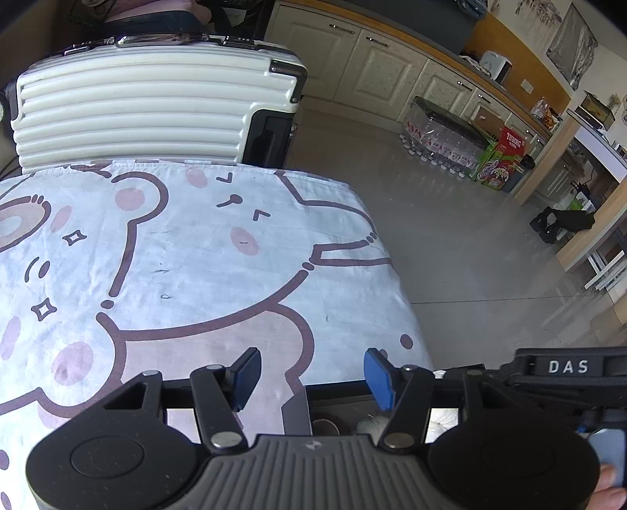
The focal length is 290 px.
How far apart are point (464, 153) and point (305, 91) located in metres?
0.79

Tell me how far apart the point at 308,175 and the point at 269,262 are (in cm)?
19.7

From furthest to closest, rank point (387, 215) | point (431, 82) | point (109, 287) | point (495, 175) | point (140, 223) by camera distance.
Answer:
point (495, 175) > point (431, 82) > point (387, 215) > point (140, 223) > point (109, 287)

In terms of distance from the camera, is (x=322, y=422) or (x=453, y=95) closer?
(x=322, y=422)

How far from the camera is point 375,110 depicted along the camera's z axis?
120.2 centimetres

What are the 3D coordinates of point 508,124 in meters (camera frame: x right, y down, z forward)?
(1.193, -0.939, 1.261)

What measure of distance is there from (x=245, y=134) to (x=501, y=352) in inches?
29.56

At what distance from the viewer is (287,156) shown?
0.47 m

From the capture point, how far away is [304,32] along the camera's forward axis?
33.78 inches

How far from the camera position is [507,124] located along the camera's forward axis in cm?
125.7

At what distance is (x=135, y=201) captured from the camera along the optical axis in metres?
0.32

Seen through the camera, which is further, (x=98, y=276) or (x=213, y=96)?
(x=213, y=96)

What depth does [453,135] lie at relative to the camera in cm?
107.5

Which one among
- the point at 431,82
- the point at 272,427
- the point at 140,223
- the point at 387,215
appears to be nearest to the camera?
the point at 272,427

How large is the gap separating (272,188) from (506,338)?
0.71 metres

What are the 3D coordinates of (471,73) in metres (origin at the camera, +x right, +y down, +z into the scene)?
(0.815, -1.050, 1.016)

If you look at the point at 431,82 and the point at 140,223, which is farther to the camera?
the point at 431,82

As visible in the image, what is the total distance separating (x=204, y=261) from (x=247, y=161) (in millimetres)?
214

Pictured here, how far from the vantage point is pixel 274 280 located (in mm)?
312

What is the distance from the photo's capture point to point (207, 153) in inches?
15.65

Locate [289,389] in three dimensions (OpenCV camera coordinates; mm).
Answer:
(-19, 97, 243)

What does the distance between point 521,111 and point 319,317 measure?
1.84 metres

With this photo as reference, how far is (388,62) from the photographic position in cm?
99.9
